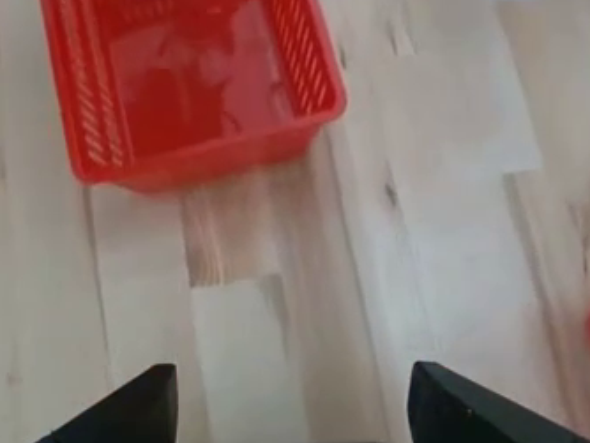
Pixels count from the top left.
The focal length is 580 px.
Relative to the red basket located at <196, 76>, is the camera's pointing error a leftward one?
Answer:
no
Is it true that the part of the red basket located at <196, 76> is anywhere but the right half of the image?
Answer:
yes
